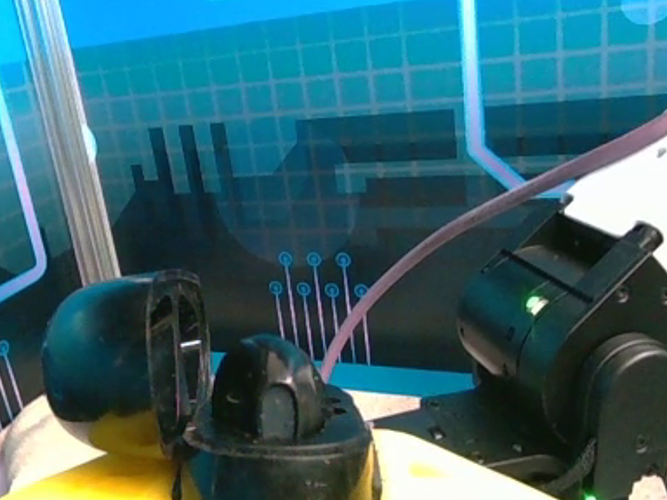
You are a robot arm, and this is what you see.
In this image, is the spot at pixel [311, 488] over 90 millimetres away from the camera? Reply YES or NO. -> NO.
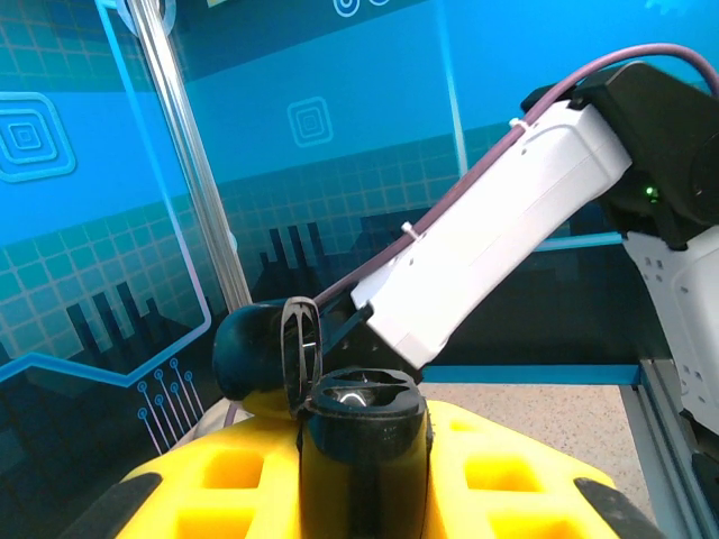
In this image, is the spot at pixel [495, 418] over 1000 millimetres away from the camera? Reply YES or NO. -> NO.
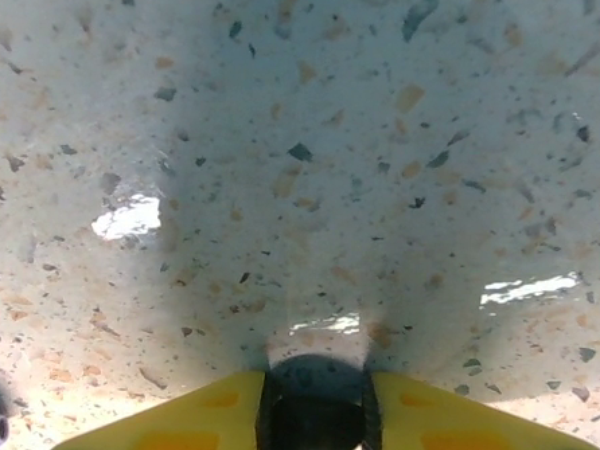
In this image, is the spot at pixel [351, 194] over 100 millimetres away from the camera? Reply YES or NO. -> NO.
